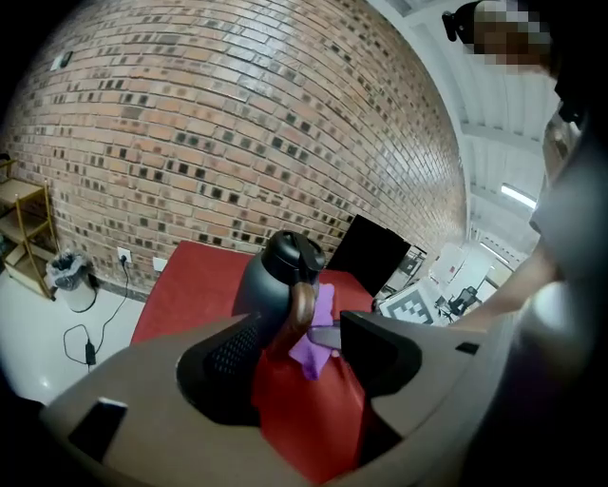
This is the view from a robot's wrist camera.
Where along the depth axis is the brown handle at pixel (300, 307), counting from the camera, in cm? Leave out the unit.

14.0

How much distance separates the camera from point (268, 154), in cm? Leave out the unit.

56.5

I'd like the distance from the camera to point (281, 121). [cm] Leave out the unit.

50.9

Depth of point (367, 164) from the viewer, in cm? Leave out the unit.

74.7

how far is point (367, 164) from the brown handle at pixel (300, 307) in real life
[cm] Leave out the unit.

89.1

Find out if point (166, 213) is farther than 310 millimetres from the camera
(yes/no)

Yes

